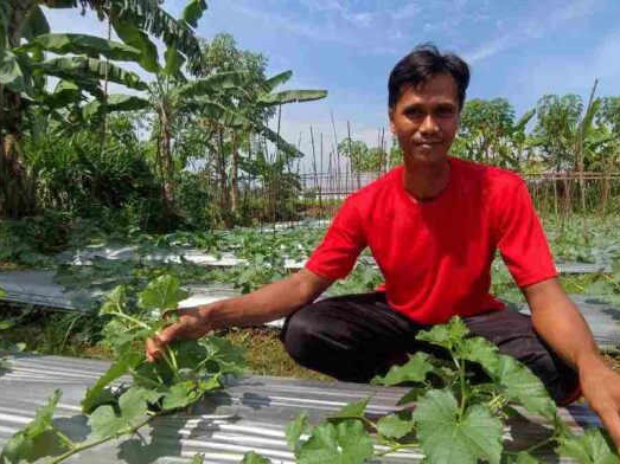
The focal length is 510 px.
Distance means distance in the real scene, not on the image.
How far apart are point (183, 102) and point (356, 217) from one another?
6.62 m

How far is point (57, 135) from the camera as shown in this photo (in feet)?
24.1

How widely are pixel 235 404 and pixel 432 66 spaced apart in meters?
1.11

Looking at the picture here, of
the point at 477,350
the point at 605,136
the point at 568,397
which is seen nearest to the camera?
the point at 477,350

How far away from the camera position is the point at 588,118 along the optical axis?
474 cm

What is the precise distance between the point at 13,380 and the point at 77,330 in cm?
155

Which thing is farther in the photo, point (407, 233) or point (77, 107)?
point (77, 107)

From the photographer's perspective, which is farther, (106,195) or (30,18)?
(106,195)

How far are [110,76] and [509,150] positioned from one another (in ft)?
31.1

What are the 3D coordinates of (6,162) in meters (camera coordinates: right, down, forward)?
(-3.11, -0.71, 5.23)

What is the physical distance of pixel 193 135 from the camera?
11.9m

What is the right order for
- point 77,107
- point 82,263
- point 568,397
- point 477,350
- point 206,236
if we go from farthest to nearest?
point 77,107
point 206,236
point 82,263
point 568,397
point 477,350

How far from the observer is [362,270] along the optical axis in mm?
3275

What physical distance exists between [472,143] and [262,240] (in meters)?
10.3

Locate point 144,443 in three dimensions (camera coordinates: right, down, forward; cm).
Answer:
(-34, 44, 105)

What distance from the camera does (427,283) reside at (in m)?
1.72

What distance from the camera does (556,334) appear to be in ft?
4.20

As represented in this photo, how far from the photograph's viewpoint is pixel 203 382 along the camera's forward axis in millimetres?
1130

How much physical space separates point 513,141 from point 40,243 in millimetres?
10265

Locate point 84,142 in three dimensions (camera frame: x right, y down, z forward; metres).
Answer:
(-3.49, -1.39, 7.90)

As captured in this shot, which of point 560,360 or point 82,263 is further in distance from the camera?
point 82,263

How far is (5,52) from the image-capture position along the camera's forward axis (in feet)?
13.2

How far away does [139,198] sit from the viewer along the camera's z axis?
25.0ft
